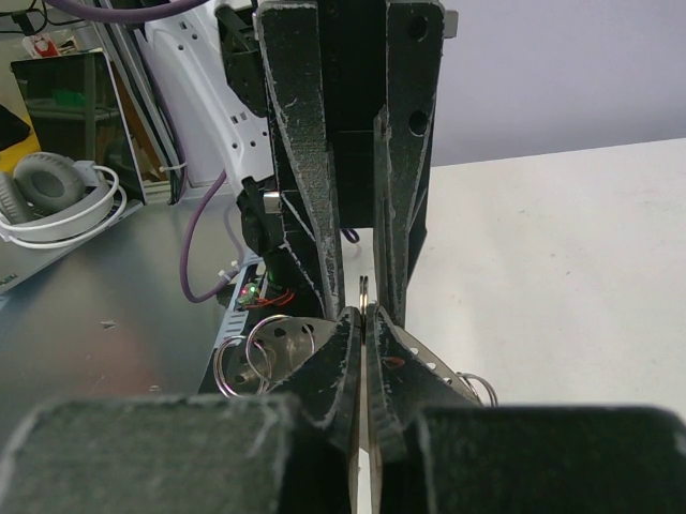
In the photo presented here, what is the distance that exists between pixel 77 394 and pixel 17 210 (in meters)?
0.39

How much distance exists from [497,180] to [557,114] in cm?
18.7

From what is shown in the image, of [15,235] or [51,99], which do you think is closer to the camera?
[15,235]

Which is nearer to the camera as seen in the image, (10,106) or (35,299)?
(35,299)

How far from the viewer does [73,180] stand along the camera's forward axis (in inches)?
31.07

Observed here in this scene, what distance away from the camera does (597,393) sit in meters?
0.38

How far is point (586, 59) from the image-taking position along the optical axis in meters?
0.69

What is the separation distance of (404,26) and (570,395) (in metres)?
0.35

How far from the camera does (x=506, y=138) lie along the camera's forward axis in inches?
30.95

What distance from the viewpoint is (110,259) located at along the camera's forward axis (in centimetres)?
69.9

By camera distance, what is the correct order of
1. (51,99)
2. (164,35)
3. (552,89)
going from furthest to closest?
(51,99), (552,89), (164,35)

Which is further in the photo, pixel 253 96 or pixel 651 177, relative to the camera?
pixel 651 177

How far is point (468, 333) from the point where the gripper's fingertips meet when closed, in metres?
0.34

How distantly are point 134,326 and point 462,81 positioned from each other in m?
0.60

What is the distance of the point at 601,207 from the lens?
1.944 ft

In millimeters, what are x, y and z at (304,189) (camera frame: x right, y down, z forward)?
(-13, -24, 168)

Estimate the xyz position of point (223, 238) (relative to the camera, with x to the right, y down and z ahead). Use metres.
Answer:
(-0.175, -0.027, 0.693)

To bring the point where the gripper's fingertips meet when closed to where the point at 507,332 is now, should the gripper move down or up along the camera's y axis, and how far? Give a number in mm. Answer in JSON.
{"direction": "down", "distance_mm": 57}

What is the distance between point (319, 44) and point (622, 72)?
72.8 centimetres

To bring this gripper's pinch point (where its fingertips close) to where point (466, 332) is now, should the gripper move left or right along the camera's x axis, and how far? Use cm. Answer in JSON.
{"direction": "right", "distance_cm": 12.0}

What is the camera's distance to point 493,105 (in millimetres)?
753

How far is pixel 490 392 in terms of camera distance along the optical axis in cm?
40.1

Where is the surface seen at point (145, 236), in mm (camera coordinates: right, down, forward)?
(-306, -32, 738)

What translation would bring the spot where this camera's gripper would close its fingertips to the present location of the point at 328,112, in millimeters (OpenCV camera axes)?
(-13, -77, 38)

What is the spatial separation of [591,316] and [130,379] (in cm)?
48.4

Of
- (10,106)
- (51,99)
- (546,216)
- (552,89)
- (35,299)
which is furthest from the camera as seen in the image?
(10,106)

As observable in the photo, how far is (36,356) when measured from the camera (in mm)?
560
